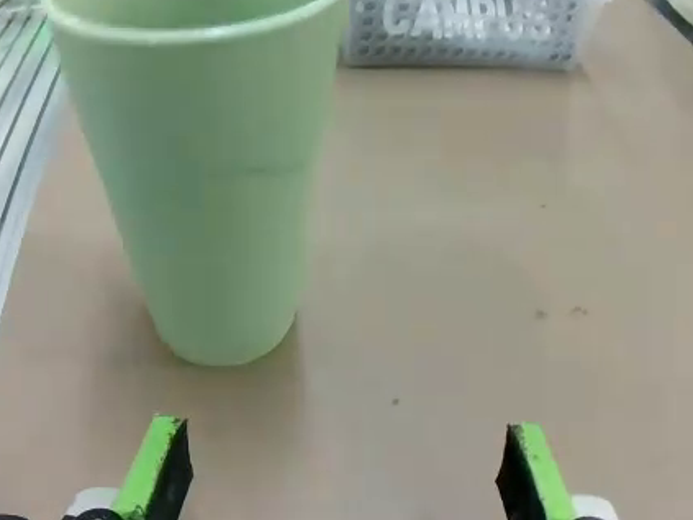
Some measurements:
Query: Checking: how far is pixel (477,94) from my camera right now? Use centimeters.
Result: 40.7 centimetres.
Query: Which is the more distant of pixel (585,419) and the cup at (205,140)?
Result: Pixel (585,419).
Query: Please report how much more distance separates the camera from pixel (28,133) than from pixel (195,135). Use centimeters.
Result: 41.0 centimetres.
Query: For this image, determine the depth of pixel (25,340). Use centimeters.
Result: 24.6 centimetres.
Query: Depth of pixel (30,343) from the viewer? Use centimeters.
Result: 24.5 centimetres.
